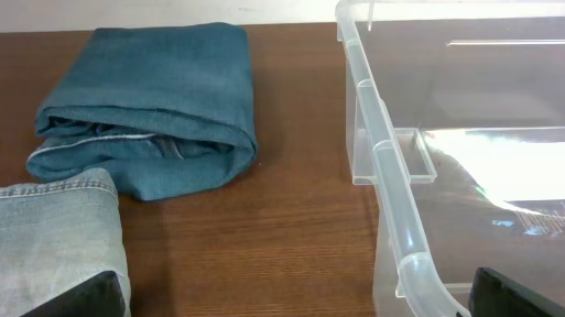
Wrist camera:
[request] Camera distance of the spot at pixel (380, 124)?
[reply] 6.4 in
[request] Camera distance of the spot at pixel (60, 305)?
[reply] 2.9 in
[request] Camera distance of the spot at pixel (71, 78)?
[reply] 13.7 in
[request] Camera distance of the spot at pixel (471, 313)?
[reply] 3.6 in
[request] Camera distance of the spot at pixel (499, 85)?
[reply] 12.9 in
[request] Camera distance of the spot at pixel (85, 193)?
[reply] 10.4 in
